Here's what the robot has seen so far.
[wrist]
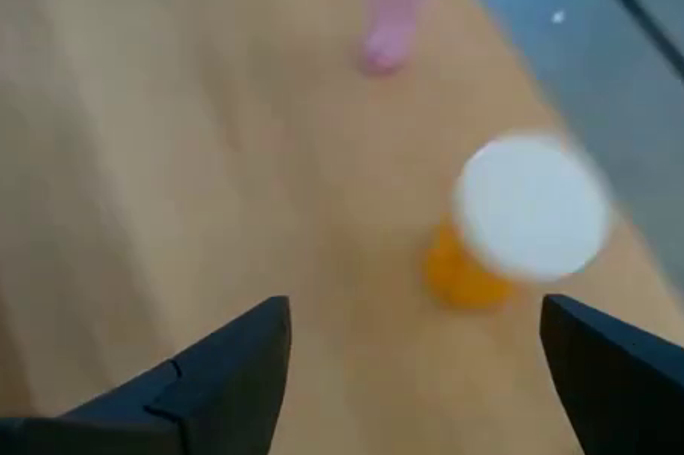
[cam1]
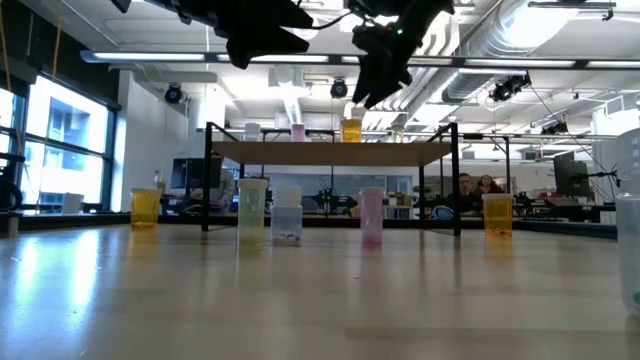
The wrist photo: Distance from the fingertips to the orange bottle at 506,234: 42 millimetres.
